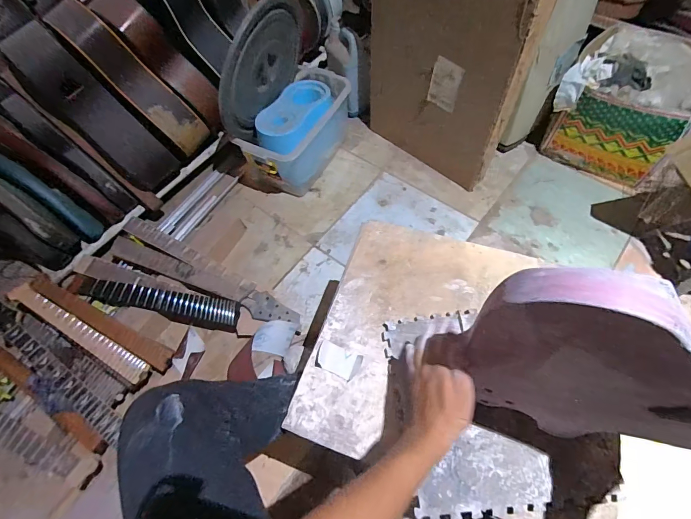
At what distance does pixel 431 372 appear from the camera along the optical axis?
0.486m

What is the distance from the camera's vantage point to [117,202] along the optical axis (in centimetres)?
118.7

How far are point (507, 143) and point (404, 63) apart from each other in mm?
460

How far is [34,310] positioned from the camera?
1.060 m

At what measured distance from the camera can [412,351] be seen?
558 millimetres

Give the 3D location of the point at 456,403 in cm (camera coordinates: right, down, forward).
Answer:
(13.8, 17.9, 45.8)

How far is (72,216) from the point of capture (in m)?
1.135

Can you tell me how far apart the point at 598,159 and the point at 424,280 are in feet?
3.001

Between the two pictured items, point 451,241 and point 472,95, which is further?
point 472,95

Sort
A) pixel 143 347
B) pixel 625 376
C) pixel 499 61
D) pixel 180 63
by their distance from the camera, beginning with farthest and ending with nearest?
pixel 180 63 > pixel 143 347 > pixel 499 61 > pixel 625 376

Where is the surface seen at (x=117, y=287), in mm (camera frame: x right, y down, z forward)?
(-680, 84, 1098)

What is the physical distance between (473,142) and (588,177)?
1.572 ft

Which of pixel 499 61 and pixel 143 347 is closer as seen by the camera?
pixel 499 61

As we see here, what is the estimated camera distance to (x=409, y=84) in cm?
116.9

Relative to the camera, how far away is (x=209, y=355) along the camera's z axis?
1.066 meters

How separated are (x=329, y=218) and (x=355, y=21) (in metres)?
1.039

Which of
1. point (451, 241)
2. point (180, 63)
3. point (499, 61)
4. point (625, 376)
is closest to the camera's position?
point (625, 376)

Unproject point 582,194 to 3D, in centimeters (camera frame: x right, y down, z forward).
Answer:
(79.8, -21.9, 123.8)

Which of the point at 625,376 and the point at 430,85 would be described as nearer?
the point at 625,376

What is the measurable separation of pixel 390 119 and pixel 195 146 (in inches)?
27.18

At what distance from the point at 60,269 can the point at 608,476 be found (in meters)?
1.441

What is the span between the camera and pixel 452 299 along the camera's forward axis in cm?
70.1

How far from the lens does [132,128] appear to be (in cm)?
112.9
